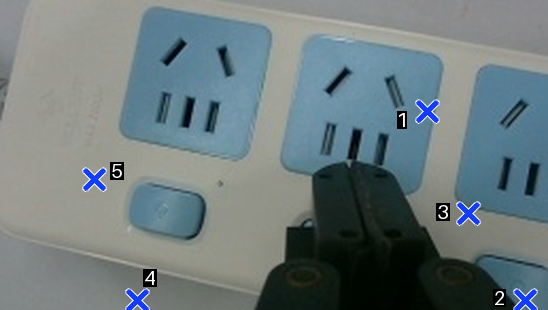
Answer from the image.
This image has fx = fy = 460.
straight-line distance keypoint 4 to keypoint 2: 0.11 metres
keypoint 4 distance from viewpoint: 0.14 metres
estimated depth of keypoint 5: 0.12 metres
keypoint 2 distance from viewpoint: 0.10 metres
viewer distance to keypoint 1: 0.11 metres
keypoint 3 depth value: 0.10 metres
